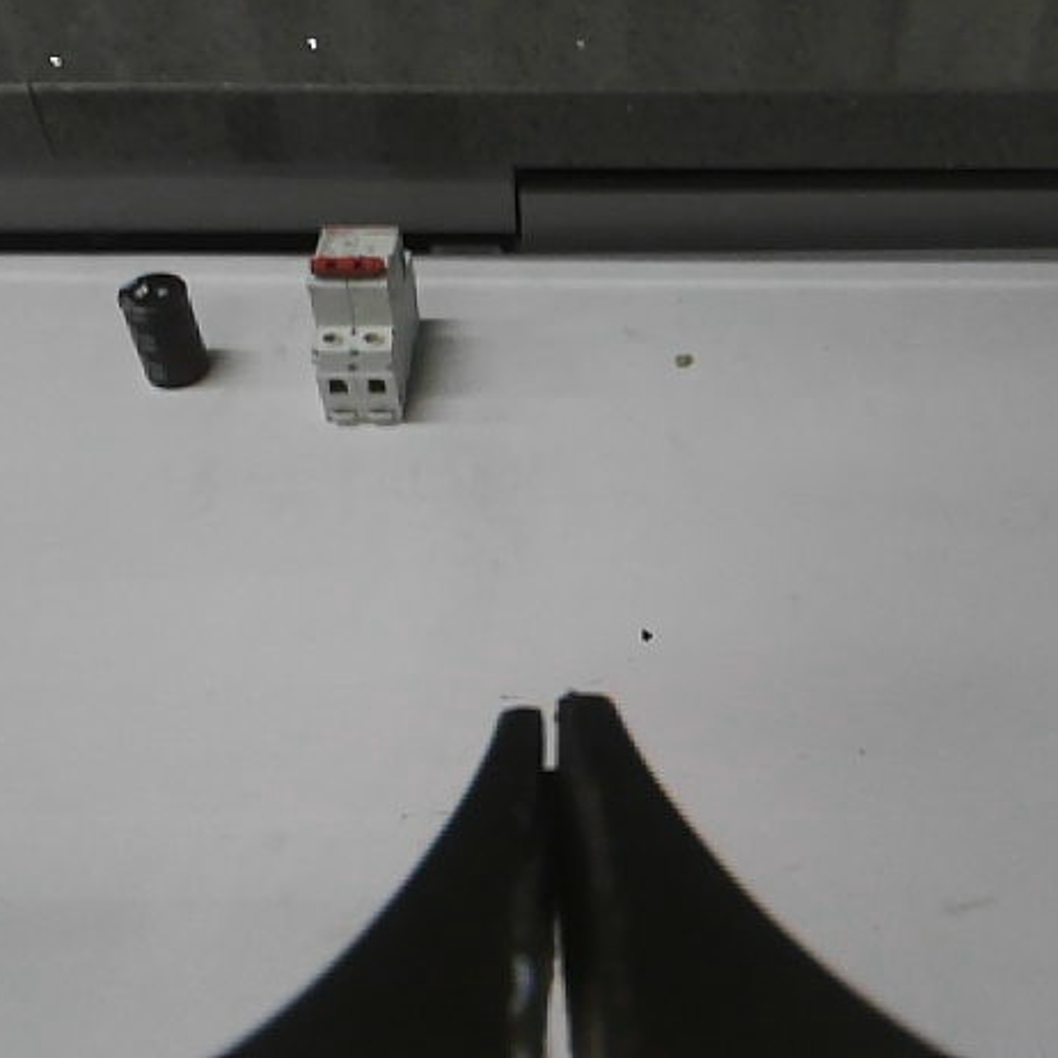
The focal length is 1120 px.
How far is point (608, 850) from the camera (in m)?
0.08
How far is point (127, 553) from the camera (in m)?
0.46
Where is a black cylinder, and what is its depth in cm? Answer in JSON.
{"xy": [154, 303], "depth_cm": 50.2}
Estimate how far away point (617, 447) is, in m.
0.50
